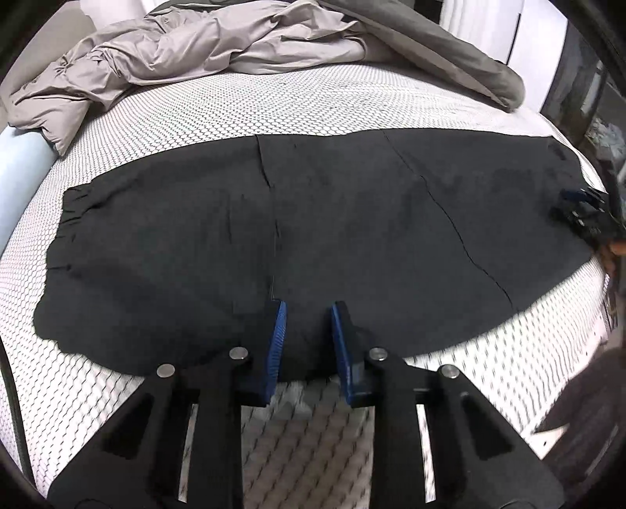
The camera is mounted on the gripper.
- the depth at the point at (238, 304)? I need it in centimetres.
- 14.2 centimetres
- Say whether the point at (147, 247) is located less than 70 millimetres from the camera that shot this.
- No
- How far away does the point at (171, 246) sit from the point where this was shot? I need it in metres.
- 0.159 metres
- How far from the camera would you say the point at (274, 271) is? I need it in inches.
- 6.2 inches
